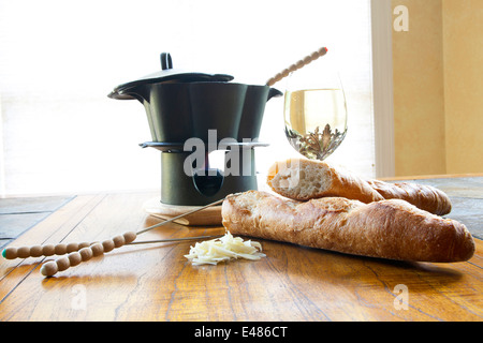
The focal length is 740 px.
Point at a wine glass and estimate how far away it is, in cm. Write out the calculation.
Position in the image: (315, 109)
Edge pixels: (315, 159), (317, 60)
Apparent span = sqrt((317 - 315)^2 + (159 - 60)^2) = 99 px
Physical span: about 13.9 cm
Depth = focal length * physical span / apparent span = 740 * 13.9 / 99 = 103.9 cm
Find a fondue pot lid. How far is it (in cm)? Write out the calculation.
Position in the image: (167, 77)
Edge pixels: (107, 95), (232, 76)
Apparent span = sqrt((232 - 107)^2 + (95 - 76)^2) = 126 px
Physical span: about 19.5 cm
Depth = focal length * physical span / apparent span = 740 * 19.5 / 126 = 114.5 cm
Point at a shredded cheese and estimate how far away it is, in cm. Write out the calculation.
Position in the image: (223, 250)
Edge pixels: (185, 255), (261, 247)
Apparent span = sqrt((261 - 185)^2 + (255 - 247)^2) = 76 px
Physical span: about 9.2 cm
Depth = focal length * physical span / apparent span = 740 * 9.2 / 76 = 89.6 cm
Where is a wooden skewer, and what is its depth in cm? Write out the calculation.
Position in the image: (101, 251)
Edge pixels: (41, 268), (219, 236)
Apparent span = sqrt((219 - 41)^2 + (268 - 236)^2) = 181 px
Physical span: about 21.3 cm
Depth = focal length * physical span / apparent span = 740 * 21.3 / 181 = 87.1 cm
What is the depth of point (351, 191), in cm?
95.6
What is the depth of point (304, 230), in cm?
89.3
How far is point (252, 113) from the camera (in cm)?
119.3
